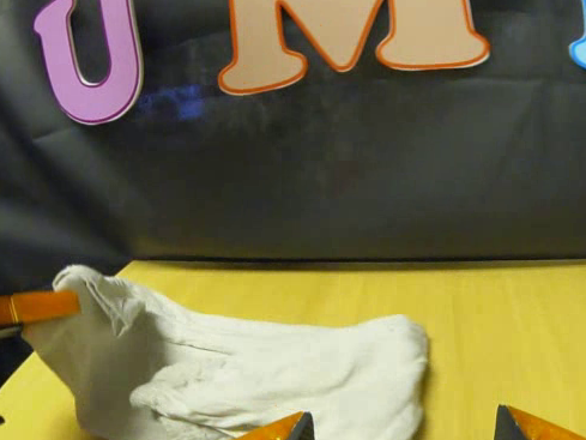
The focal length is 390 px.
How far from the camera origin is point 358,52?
458mm

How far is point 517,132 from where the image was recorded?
17.41 inches

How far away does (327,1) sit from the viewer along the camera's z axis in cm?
42.9

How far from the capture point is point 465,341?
0.414 m

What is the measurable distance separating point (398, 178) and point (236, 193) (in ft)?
0.868

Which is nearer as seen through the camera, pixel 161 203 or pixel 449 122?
pixel 449 122

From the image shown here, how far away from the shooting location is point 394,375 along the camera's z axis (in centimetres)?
33.0

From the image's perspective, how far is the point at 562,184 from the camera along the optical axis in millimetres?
450

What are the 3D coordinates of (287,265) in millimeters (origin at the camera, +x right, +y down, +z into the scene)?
(-12, 94, 703)

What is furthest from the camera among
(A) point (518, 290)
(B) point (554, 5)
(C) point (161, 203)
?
(C) point (161, 203)

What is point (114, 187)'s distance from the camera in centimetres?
70.2

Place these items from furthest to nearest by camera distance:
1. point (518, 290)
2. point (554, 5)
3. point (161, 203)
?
1. point (161, 203)
2. point (518, 290)
3. point (554, 5)

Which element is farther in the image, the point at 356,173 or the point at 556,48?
the point at 356,173

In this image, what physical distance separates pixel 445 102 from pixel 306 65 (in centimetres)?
19.5

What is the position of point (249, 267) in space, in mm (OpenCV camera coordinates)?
(-84, 101, 723)

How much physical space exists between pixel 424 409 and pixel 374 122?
41.4 cm

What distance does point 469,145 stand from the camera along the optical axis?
0.476 meters

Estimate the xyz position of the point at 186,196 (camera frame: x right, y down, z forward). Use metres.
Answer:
(-0.192, -0.050, 0.665)

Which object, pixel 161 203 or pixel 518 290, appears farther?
pixel 161 203

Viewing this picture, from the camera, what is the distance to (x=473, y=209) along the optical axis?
0.521 meters

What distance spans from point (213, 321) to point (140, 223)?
32.1 centimetres

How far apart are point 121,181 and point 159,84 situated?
0.231m

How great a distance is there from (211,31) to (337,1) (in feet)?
0.604
